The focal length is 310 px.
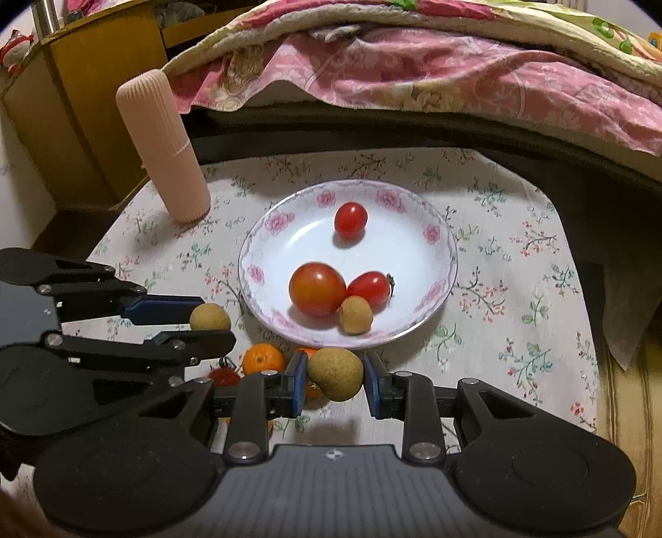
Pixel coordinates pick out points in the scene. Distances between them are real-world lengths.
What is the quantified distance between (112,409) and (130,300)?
0.09 metres

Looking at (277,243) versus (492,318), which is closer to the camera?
(492,318)

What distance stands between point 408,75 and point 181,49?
831 millimetres

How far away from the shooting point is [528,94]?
239 mm

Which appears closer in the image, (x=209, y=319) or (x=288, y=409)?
(x=288, y=409)

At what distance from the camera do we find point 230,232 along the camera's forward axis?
1.091 ft

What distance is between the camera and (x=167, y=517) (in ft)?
0.11

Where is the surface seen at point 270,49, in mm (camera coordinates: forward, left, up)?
(295, 79, 292)

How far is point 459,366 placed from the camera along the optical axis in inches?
8.55

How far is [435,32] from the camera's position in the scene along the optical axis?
0.25m

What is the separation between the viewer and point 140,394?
0.310 feet

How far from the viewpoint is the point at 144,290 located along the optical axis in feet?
0.52

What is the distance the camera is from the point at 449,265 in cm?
23.4

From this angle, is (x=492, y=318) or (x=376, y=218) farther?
(x=376, y=218)

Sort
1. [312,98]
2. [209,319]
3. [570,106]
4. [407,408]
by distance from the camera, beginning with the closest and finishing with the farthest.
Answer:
[407,408] < [209,319] < [570,106] < [312,98]

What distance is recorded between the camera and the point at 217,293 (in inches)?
11.19

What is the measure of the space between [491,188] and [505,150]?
52mm

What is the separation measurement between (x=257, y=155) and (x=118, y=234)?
0.729 ft

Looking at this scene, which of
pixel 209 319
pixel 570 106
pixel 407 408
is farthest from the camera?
pixel 570 106

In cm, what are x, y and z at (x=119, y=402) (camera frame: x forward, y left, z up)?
(8.4, 7.5, -4.1)

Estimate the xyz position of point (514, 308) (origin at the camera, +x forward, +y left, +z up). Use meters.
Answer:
(0.235, -0.155, -0.019)

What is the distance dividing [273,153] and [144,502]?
1.354 feet

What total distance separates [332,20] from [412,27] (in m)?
0.09
